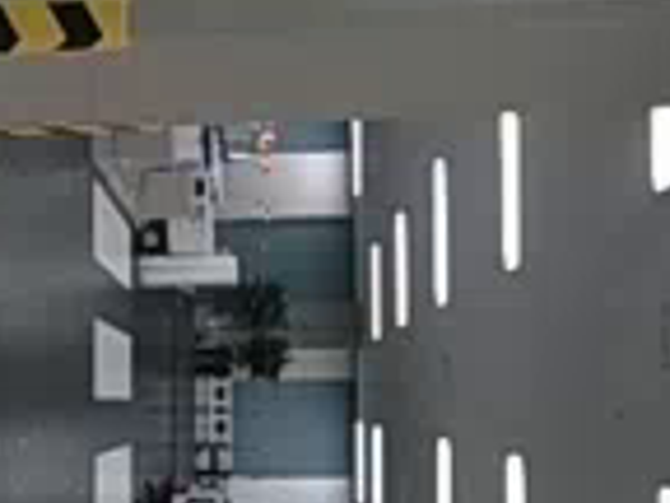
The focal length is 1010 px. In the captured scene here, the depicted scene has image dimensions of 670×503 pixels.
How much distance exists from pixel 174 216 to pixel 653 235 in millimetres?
5291

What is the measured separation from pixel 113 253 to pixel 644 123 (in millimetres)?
4282

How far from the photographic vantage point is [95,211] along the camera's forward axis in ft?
22.232

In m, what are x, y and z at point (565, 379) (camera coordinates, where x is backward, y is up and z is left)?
(-5.635, -0.688, -1.168)

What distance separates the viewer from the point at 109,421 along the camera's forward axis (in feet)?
23.325

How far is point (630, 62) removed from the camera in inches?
105.77

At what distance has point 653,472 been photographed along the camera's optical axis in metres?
4.424

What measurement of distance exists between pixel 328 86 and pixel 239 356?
8.705 meters

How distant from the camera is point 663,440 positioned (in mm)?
4366

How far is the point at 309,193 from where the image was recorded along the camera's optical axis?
11.248m

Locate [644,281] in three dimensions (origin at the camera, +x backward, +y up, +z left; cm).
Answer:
(-460.4, -14.4, -125.3)

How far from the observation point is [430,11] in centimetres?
227.4

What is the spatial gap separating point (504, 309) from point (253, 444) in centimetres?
499.2

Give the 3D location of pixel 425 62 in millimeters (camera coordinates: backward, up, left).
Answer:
(-2586, 446, -197)

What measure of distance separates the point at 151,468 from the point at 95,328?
3.171m

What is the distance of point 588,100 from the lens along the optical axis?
294.8 cm

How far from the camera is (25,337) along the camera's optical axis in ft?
15.462
